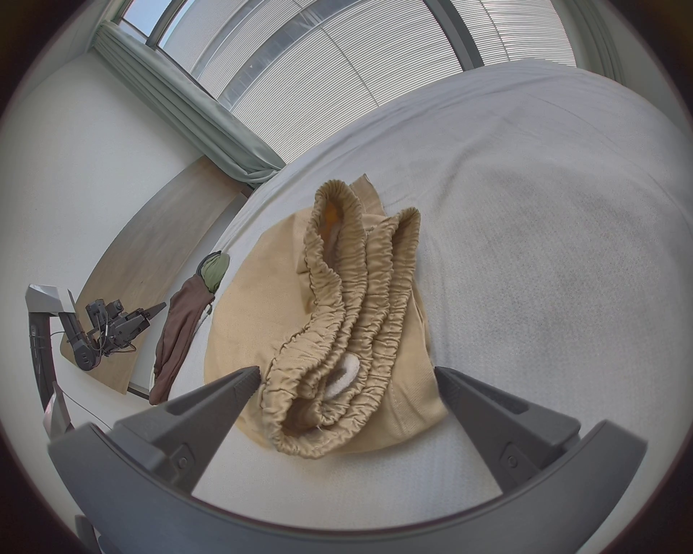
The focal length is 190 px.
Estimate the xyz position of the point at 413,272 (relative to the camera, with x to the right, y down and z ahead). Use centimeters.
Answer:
(3.9, -0.3, 10.6)

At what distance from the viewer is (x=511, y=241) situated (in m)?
0.09

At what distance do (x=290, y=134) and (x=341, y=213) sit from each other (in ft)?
4.32

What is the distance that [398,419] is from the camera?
7.5cm

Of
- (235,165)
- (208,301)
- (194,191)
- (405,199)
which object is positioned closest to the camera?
(405,199)

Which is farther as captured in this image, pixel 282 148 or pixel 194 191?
pixel 282 148

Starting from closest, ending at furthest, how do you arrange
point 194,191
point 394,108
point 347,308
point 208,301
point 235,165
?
point 347,308, point 208,301, point 394,108, point 194,191, point 235,165

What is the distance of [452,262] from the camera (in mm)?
108

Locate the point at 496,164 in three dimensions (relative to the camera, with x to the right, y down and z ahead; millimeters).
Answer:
(135, -101, 123)

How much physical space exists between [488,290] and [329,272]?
0.09m

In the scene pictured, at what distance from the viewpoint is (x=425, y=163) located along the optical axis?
188 mm

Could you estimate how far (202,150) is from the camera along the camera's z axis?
90.4 centimetres

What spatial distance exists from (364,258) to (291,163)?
1163 mm

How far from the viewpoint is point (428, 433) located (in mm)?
68

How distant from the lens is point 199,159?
921 millimetres

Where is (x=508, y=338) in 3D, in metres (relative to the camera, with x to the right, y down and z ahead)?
(0.077, 0.029, 0.069)

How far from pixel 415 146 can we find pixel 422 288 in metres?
0.23

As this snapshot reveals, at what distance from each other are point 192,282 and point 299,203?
0.44 metres

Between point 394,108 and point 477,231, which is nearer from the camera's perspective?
point 477,231

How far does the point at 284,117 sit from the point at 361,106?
478mm

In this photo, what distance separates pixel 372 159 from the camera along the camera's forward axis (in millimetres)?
286

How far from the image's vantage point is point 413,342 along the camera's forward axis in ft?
0.30

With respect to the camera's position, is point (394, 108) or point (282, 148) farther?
point (282, 148)
